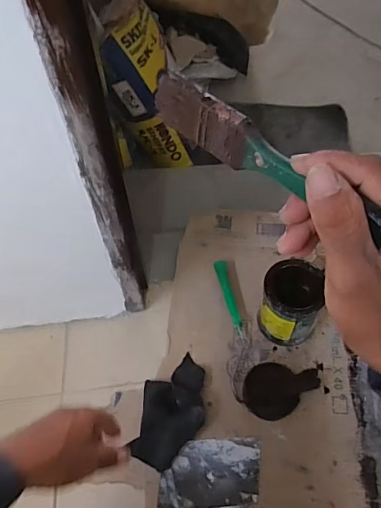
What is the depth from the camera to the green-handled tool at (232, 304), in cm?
80.7
